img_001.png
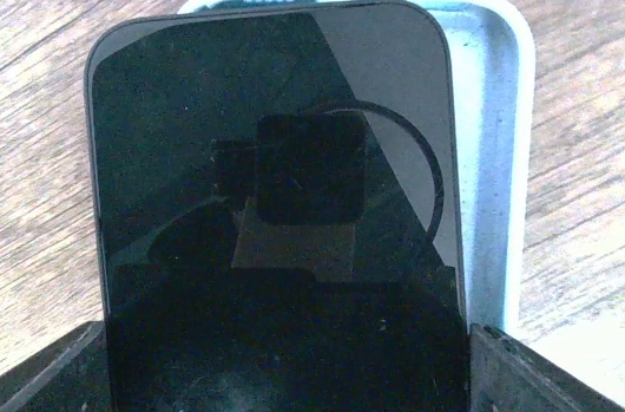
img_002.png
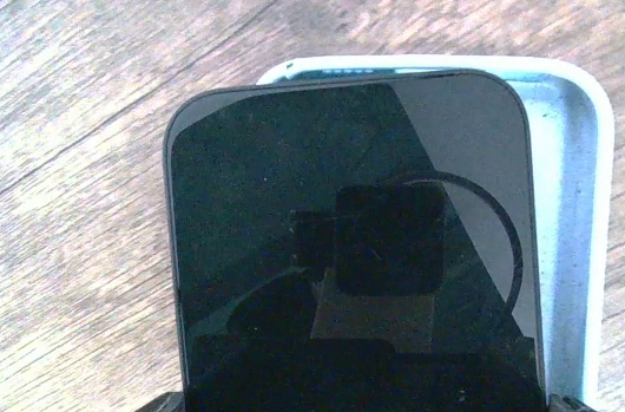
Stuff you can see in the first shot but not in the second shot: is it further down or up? Down
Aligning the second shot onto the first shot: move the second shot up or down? Up
